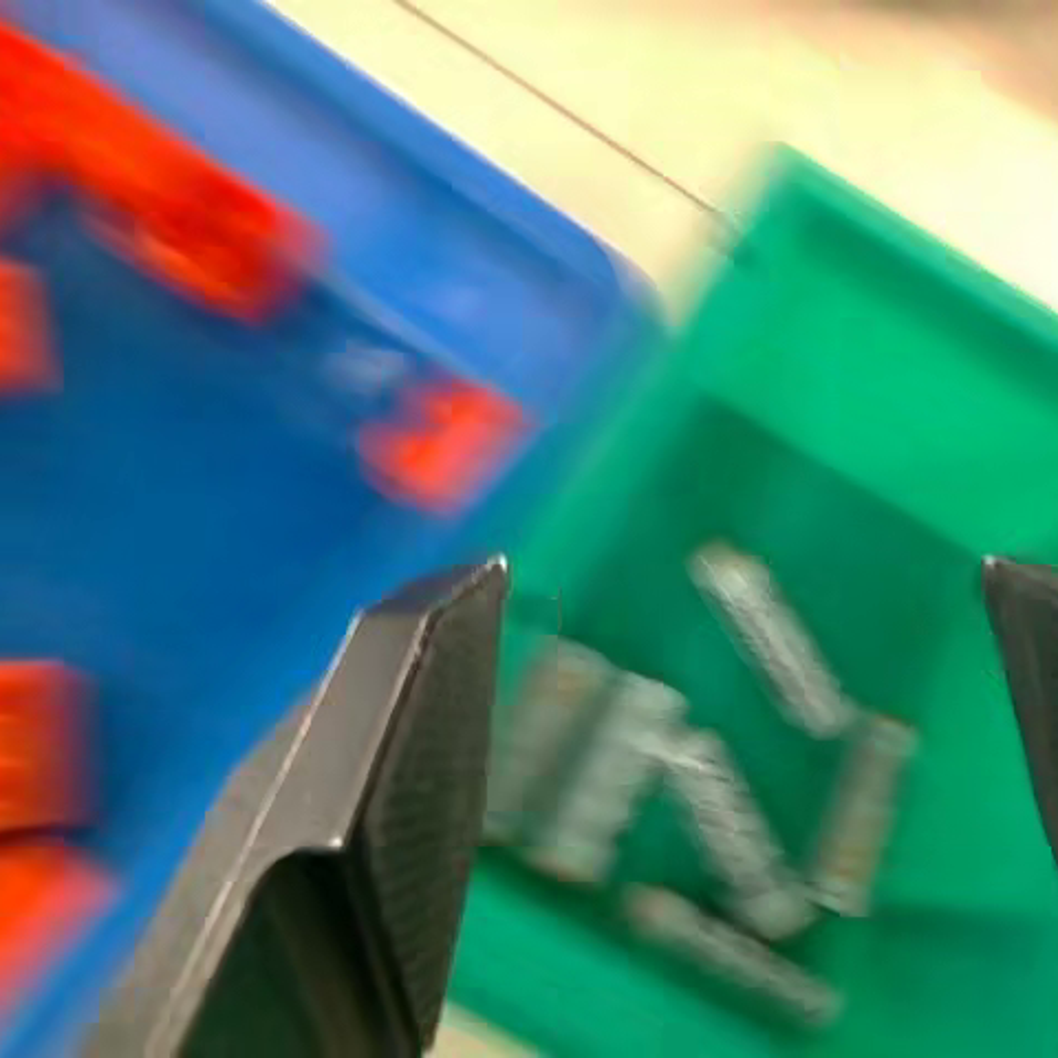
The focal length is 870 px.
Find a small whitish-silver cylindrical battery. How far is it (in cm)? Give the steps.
Pixel: (732, 578)
Opposite edges: (710, 544), (839, 734)
Size in the image = sqrt((839 - 710)**2 + (734 - 544)**2) = 230 px
Physical size ~ 5.9 cm
Distance from the camera = focal length * physical size / size in the image = 870 * 5.9 / 230 = 22.3 cm
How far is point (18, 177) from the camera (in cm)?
20.7
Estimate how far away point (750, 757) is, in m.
0.217
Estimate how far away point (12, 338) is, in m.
0.199
